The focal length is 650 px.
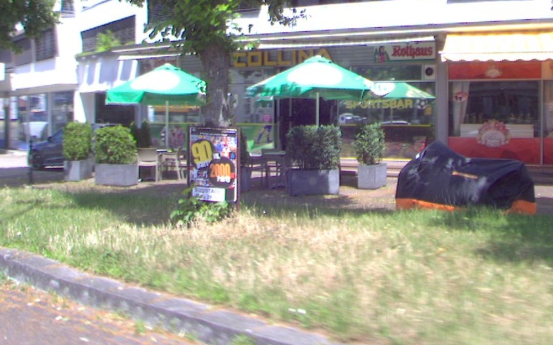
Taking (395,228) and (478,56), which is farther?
(478,56)

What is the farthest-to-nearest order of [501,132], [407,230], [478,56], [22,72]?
[22,72]
[501,132]
[478,56]
[407,230]

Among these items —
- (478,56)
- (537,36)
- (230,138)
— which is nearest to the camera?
(230,138)

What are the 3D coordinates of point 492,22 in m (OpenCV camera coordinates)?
(5.14, -3.43, 15.18)

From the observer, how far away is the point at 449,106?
16.9m

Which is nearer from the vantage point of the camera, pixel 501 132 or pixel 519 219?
pixel 519 219

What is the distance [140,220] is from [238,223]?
1.45m

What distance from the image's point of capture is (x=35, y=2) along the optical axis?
14.6 meters

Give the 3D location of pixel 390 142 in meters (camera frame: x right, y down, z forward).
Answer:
(3.11, -0.78, 17.57)

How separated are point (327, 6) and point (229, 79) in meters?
12.6

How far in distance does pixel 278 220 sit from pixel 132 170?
302 inches

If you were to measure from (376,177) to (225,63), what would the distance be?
6.91 m

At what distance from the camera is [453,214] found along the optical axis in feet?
28.1

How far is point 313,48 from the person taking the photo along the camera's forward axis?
56.7 feet

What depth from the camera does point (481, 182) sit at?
902 cm

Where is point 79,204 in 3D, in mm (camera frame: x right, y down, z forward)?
(-3001, 469, 10077)

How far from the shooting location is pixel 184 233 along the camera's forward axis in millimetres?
7542

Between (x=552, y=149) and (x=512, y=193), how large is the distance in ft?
25.3

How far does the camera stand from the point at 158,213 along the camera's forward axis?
9085 mm

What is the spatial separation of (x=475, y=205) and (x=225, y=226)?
11.4 feet

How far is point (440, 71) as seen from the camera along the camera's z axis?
1691 centimetres

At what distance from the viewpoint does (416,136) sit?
17.3m

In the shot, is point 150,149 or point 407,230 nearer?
point 407,230
